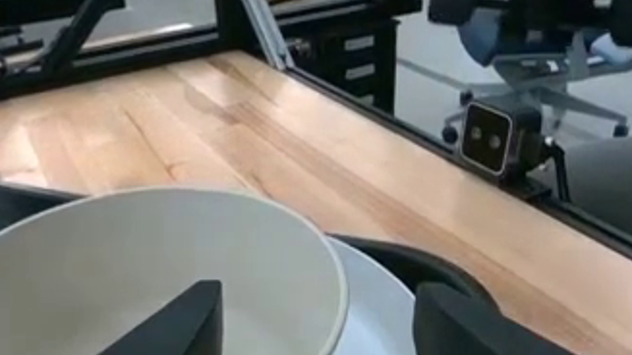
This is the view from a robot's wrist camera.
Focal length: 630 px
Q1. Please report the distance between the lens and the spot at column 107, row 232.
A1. Around 31.7 cm.

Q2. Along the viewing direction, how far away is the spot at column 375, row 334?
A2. Around 30.4 cm.

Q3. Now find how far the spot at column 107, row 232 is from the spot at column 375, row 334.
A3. Around 14.6 cm.

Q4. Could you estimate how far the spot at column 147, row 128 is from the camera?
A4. Around 56.7 cm.

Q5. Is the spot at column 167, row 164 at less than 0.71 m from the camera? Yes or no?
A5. Yes.

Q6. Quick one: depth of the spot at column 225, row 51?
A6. Around 75.4 cm.

